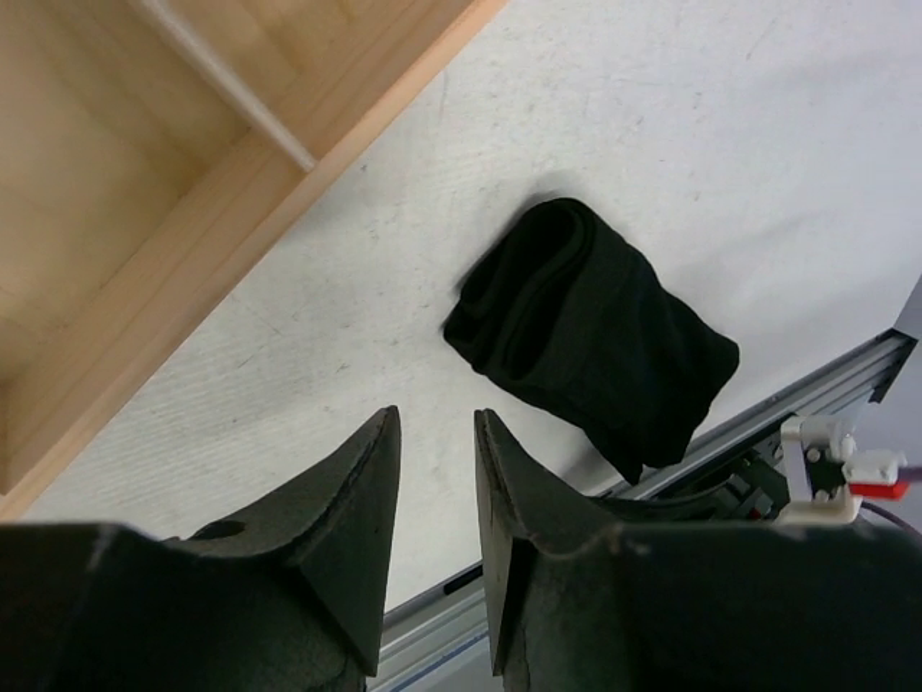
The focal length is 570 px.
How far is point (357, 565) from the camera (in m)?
0.087
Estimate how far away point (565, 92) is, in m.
0.221
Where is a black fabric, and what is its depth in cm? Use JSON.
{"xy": [565, 316], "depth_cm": 24.3}
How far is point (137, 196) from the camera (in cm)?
16.1
